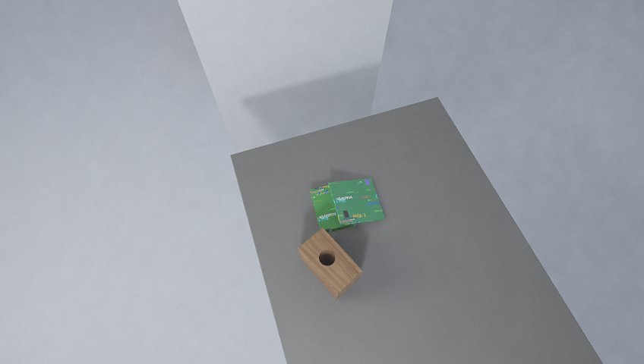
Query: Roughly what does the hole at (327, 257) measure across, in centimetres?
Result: 2.9
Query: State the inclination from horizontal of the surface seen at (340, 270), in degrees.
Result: 0
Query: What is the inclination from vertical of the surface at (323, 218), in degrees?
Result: 90
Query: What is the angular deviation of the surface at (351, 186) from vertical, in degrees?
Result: 76
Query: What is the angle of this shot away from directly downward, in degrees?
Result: 27
